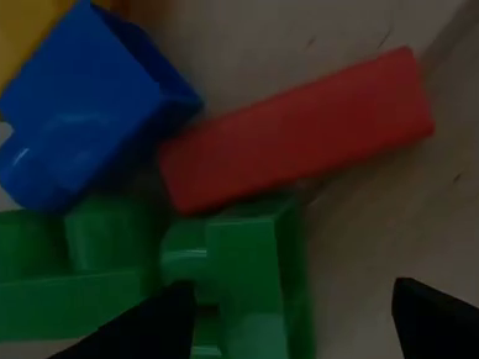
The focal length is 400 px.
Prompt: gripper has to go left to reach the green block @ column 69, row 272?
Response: yes

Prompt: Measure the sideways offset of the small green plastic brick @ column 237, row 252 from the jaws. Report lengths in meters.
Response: left 0.016 m

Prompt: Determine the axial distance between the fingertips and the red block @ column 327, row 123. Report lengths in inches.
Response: 0.8 in

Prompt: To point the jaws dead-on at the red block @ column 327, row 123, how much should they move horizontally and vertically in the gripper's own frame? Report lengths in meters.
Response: right 0.009 m; up 0.044 m

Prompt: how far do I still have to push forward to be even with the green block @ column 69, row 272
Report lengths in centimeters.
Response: 1.2 cm

